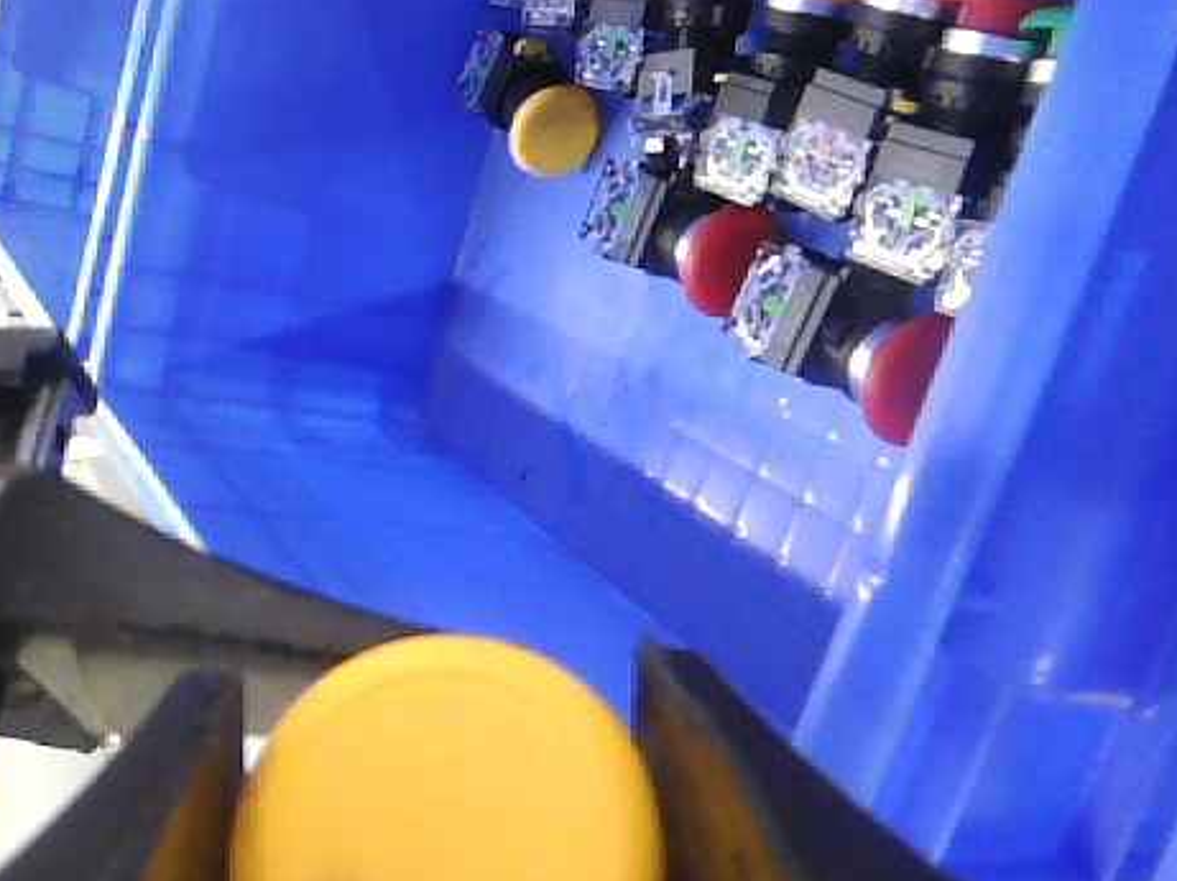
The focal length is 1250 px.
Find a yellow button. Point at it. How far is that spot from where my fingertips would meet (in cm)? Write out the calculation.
Where the fingertips would meet: at (441, 751), depth ≈ 11.7 cm
Yellow button: at (450, 836), depth ≈ 9.5 cm
Forward = object depth − fingertip depth = 9.5 − 11.7 = -2.2 cm
Right of the fingertips ≈ 0.1 cm
Down from the fingertips ≈ 0.0 cm
Total distance = √(forward² + right² + down²) = √((-2.2)² + 0.1² + 0.0²) = 2.2 cm
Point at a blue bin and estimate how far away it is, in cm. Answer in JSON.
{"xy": [376, 374], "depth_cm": 59.6}
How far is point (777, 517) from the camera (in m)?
0.399
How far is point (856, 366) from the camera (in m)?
0.347
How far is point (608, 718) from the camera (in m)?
0.102
